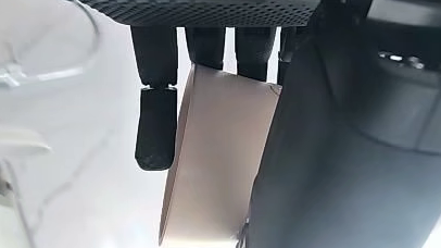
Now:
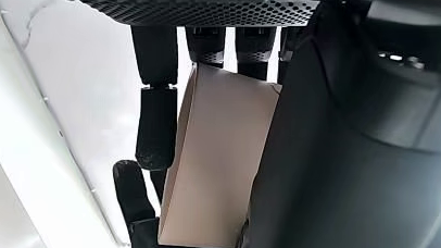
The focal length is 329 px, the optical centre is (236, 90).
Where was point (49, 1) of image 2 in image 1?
[63, 184]
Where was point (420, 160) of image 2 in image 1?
on the gripper
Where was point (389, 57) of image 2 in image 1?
on the gripper
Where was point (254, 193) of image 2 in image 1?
on the gripper
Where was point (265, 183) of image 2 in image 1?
on the gripper
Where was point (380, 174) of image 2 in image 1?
on the gripper
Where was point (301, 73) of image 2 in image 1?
on the gripper
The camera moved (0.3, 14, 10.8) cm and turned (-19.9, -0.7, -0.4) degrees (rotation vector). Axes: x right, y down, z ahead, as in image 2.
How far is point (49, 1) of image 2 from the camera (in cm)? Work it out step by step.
Match in image 1: (63, 184)
Lens distortion: small
With the camera's turn undone = (63, 184) rotated by (19.9, 0.7, 0.4) degrees = (74, 66)
Parallax in y = 66 − 1 = 65 px
Pixels from centre = 66 − 90 = -24 px
Depth = (focal length × move down − pixels from centre × move ahead) ÷ parallax = (329 × 14 − (-24) × 10.8) ÷ 65 = (4606 − (-259.2)) ÷ 65 = 4865.2 ÷ 65 = 74.8 cm
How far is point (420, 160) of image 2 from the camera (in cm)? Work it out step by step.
Match in image 1: it moves with the camera, so can't triangulate
Depth ≈ 6.0 cm
